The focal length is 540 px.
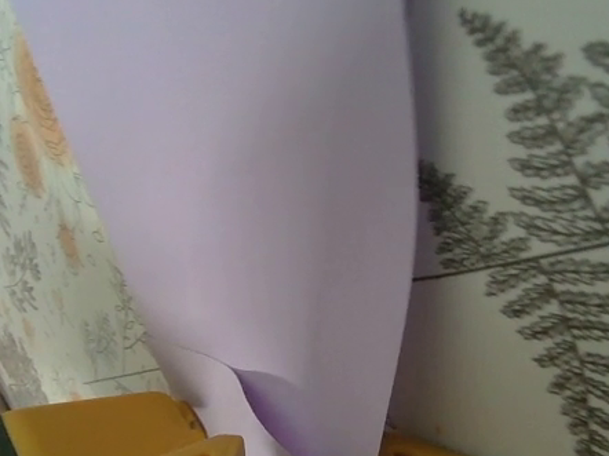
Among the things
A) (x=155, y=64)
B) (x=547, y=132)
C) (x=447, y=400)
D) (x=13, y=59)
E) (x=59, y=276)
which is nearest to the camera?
(x=547, y=132)

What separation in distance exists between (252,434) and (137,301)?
0.174 feet

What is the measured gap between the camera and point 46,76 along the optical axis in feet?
0.449

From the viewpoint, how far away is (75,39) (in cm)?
12.2

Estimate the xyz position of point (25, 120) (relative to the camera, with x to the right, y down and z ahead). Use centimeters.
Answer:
(-9.7, -3.7, 18.9)

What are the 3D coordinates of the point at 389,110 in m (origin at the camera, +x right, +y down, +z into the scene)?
(0.011, -0.015, 0.070)

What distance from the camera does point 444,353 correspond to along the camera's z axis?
0.077 meters

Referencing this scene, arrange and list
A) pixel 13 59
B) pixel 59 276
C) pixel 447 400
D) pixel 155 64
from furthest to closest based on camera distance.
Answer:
pixel 59 276 → pixel 13 59 → pixel 155 64 → pixel 447 400

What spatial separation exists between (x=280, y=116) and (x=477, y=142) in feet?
0.102

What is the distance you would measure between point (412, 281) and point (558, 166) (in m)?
0.027

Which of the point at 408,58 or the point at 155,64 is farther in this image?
the point at 155,64

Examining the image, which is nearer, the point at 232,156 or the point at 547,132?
the point at 547,132

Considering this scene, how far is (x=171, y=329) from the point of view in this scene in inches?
5.36

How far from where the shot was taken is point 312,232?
0.282 feet

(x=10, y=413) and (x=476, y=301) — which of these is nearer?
(x=476, y=301)

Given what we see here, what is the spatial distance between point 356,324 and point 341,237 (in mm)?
14

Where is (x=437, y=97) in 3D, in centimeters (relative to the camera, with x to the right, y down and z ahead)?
(1.6, -1.6, 6.7)

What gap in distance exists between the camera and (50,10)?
125 millimetres

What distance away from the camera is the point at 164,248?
12.4cm

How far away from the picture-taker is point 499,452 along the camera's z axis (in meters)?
0.074

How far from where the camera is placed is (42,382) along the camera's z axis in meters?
0.323

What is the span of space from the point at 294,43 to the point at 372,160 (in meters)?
0.020

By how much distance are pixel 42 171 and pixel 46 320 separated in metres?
0.099
